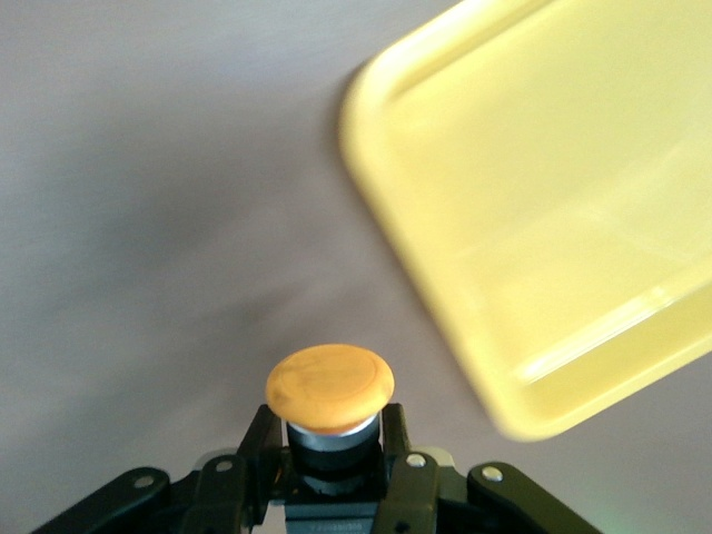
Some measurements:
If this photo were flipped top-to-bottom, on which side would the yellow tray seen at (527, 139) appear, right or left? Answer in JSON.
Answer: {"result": "right"}
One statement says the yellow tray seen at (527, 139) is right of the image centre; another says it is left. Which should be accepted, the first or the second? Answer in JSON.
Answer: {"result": "the first"}
